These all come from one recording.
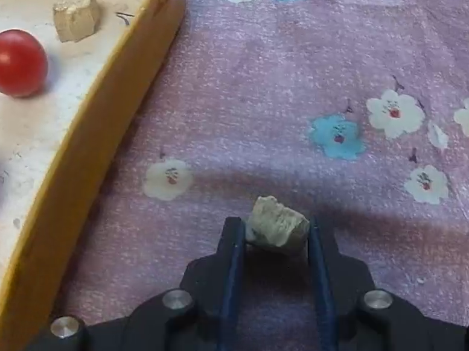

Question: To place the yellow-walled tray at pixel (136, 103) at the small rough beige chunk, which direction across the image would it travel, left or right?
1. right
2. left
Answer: 1. right

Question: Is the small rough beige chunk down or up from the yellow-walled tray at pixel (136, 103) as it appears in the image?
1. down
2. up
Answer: 1. down

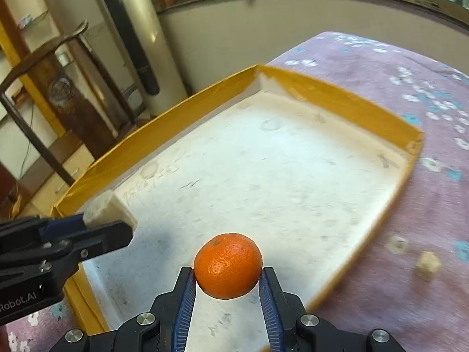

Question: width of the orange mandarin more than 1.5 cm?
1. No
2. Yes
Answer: 2. Yes

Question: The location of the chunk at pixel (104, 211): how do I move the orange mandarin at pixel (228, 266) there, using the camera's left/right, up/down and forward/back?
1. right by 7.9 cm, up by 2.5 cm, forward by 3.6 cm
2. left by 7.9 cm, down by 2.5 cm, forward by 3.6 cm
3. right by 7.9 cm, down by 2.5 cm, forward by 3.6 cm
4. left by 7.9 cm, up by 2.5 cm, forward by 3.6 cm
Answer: 4. left by 7.9 cm, up by 2.5 cm, forward by 3.6 cm

